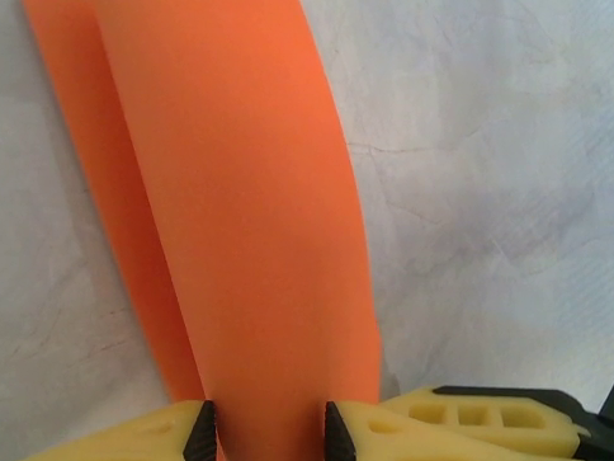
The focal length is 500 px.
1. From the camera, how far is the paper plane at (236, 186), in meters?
0.080
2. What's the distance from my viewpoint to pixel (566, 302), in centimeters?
24.9
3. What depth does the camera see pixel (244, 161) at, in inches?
3.2
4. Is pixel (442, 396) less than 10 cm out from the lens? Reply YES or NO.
NO
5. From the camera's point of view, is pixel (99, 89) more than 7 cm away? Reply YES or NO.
YES
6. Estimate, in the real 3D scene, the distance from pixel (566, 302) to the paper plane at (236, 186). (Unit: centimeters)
22.1
